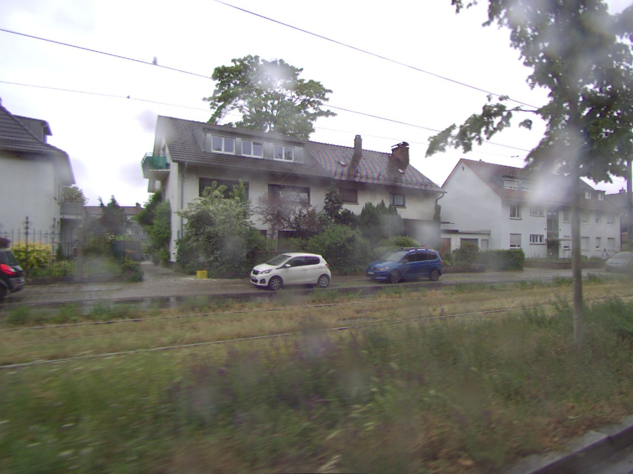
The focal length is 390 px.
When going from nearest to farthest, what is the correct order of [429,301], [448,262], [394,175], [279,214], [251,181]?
[429,301], [279,214], [251,181], [448,262], [394,175]

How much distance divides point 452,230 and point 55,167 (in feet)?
105

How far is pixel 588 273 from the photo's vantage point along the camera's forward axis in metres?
19.6

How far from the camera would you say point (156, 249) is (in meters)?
25.2

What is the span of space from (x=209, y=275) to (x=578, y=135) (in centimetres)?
1685

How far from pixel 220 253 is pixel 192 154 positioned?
7346mm

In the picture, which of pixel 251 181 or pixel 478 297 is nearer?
pixel 478 297

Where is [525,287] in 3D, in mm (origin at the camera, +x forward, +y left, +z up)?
(14600, -7885, -1847)

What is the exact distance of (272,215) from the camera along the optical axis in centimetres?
2166

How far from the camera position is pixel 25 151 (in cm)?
2169

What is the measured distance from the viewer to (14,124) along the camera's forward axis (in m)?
22.4

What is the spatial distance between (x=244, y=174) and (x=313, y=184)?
199 inches

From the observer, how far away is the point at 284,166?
25793 millimetres

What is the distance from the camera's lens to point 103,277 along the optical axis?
55.0ft

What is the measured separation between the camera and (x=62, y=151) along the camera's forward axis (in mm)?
22221

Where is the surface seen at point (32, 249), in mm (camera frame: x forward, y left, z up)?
(17018, 12337, -528)

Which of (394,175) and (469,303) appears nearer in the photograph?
(469,303)

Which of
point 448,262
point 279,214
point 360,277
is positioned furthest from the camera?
point 448,262

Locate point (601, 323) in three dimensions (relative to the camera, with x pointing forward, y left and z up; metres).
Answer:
(5.38, -3.96, -1.16)

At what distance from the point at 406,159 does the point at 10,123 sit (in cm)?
2966

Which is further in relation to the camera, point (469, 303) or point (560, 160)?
point (469, 303)

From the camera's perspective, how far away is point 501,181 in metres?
39.0

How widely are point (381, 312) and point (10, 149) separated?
74.7 feet
